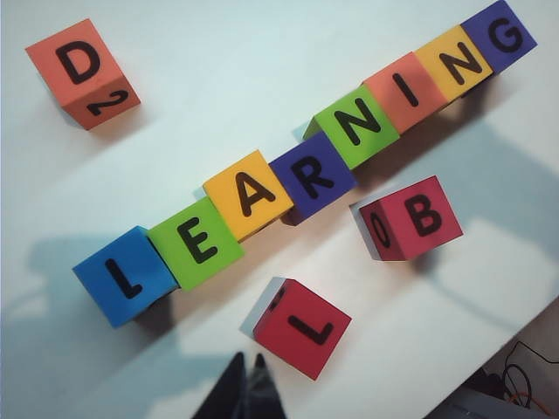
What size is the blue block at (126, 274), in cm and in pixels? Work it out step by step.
Actual size ~ 5.0 cm
Opposite edges: (107, 246), (147, 306)
Apparent size = sqrt((147 - 107)**2 + (306 - 246)**2) = 72 px
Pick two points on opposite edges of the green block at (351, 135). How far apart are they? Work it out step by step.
Actual size ~ 5.1 cm
Opposite edges: (331, 104), (367, 159)
Apparent size = sqrt((367 - 331)**2 + (159 - 104)**2) = 66 px
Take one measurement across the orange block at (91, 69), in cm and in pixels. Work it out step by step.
Actual size ~ 4.9 cm
Opposite edges: (53, 93), (113, 56)
Apparent size = sqrt((113 - 53)**2 + (93 - 56)**2) = 70 px
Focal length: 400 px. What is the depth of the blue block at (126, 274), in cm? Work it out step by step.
Depth = focal length * actual size / apparent size = 400 * 5.0 / 72 = 27.8 cm
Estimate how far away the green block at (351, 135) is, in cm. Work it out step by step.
Depth = focal length * actual size / apparent size = 400 * 5.1 / 66 = 30.9 cm
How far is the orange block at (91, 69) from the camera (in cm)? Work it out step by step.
Depth = focal length * actual size / apparent size = 400 * 4.9 / 70 = 28.0 cm
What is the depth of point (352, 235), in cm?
34.5
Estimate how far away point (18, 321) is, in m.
0.304
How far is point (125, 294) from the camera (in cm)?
26.9
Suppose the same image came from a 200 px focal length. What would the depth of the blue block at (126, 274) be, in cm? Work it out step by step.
Depth = focal length * actual size / apparent size = 200 * 5.0 / 72 = 13.9 cm
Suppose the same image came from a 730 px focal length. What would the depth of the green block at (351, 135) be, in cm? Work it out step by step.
Depth = focal length * actual size / apparent size = 730 * 5.1 / 66 = 56.4 cm
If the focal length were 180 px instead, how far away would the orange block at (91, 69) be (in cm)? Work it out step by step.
Depth = focal length * actual size / apparent size = 180 * 4.9 / 70 = 12.6 cm
